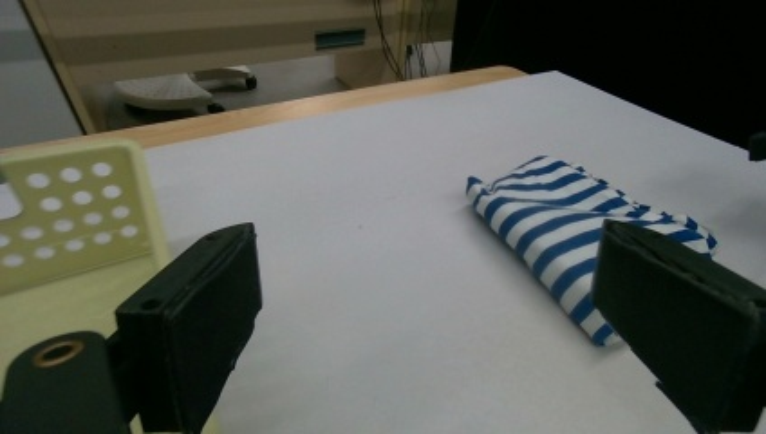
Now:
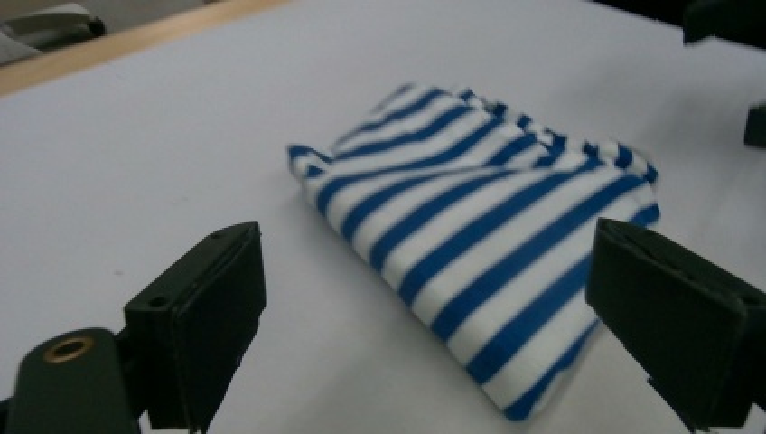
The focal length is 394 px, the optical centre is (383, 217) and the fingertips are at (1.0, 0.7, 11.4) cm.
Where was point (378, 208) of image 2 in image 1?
[528, 216]
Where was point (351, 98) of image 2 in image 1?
[501, 158]
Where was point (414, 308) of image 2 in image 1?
[542, 277]
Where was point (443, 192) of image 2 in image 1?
[567, 215]
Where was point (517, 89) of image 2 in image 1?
[616, 174]
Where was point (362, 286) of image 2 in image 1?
[508, 264]
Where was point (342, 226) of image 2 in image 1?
[501, 226]
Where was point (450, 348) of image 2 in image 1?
[561, 303]
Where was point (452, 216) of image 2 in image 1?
[573, 227]
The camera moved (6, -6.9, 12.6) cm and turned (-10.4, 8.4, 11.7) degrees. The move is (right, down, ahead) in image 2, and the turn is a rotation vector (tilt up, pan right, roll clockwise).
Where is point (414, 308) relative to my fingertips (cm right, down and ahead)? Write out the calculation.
Match in image 1: (542, 277)
Lens distortion: small
Corrected for the turn = (542, 277) rotated by (10.4, -8.4, -11.7) degrees = (479, 178)
Shift in y = 178 − 308 = -130 px
Pixels from centre = 178 − 217 = -39 px
Depth = (focal length × move down − pixels from centre × move ahead) ÷ shift = (394 × (-6.9) − (-39) × 12.6) ÷ (-130) = (-2718.6 − (-491.4)) ÷ (-130) = -2227.2 ÷ (-130) = 17.1 cm
Right of the camera = (x − centre x) × depth ÷ focal length = (414 − 383) × 17.1 ÷ 394 = 1.3 cm
Down from the camera = (y − centre y) × depth ÷ focal length = (308 − 217) × 17.1 ÷ 394 = 3.9 cm
Offset = (right, down, depth) − fingertips = (1.3, 3.9, 17.1) − (1.0, 0.7, 11.4) = (0.3, 3.2, 5.7) cm
Would the fingertips close on that exact spot? no
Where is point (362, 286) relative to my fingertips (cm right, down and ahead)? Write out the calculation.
Match in image 1: (508, 264)
Lens distortion: small
Corrected for the turn = (508, 264) rotated by (10.4, -8.4, -11.7) degrees = (447, 173)
Shift in y = 173 − 286 = -113 px
Pixels from centre = 173 − 217 = -44 px
Depth = (focal length × move down − pixels from centre × move ahead) ÷ shift = (394 × (-6.9) − (-44) × 12.6) ÷ (-113) = (-2718.6 − (-554.4)) ÷ (-113) = -2164.2 ÷ (-113) = 19.2 cm
Right of the camera = (x − centre x) × depth ÷ focal length = (362 − 383) × 19.2 ÷ 394 = -1.0 cm
Down from the camera = (y − centre y) × depth ÷ focal length = (286 − 217) × 19.2 ÷ 394 = 3.4 cm
Offset = (right, down, depth) − fingertips = (-1.0, 3.4, 19.2) − (1.0, 0.7, 11.4) = (-2.0, 2.7, 7.8) cm
Would the fingertips close on that exact spot? no
